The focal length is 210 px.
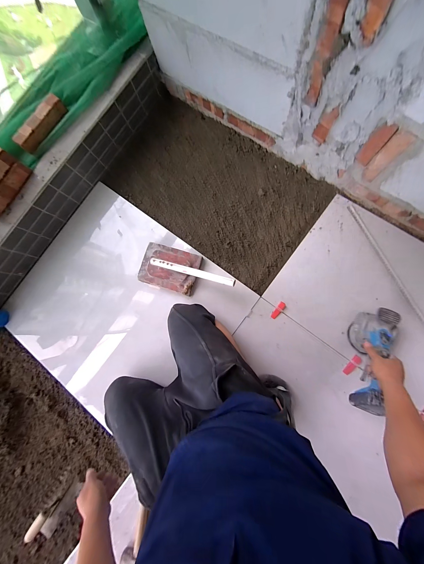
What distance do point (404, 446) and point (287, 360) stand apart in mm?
378

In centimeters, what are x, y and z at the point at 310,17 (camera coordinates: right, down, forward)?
(20.9, -56.3, 43.9)

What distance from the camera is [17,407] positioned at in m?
0.822

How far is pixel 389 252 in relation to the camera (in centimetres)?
72.5

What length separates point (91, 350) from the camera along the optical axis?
2078 millimetres

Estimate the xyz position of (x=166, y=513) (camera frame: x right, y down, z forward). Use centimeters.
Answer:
(-6.4, 33.0, 29.4)

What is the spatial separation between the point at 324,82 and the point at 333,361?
82.0 cm

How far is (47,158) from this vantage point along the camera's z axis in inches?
30.85

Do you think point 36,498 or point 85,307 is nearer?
point 36,498

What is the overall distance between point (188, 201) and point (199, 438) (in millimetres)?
804

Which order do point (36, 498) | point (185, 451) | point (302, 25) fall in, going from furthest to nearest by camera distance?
point (36, 498), point (302, 25), point (185, 451)

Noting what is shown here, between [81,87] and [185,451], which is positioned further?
[81,87]

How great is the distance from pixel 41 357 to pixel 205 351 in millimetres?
1611

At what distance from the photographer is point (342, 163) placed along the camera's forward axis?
0.687 meters

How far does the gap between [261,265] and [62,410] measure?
95.4 cm

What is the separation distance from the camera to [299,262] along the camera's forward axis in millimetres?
770

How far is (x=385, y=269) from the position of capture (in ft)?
2.388

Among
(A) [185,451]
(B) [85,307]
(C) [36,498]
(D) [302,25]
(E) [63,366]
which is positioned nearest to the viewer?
(A) [185,451]

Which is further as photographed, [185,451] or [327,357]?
[327,357]

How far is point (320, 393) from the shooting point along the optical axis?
0.713 metres

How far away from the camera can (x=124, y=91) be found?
2.640ft

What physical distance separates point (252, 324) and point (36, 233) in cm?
95.5

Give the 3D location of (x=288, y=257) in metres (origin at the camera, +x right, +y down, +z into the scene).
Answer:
(0.293, -0.095, 0.785)
